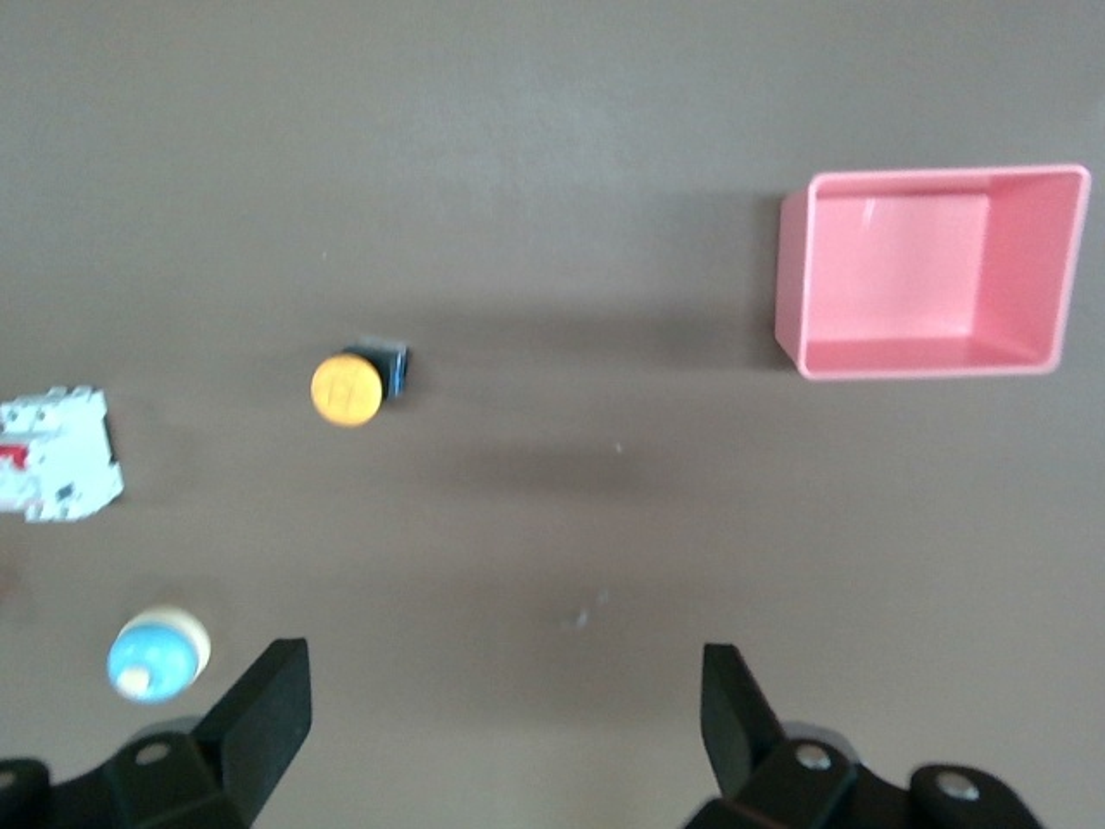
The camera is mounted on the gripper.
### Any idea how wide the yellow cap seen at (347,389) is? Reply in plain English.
The yellow cap seen at (347,389): about 3.9 centimeters.

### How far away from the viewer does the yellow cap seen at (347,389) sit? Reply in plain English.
36.8 centimeters, roughly.

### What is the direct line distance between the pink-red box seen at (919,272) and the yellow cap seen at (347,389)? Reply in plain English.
They're about 35.9 centimeters apart.

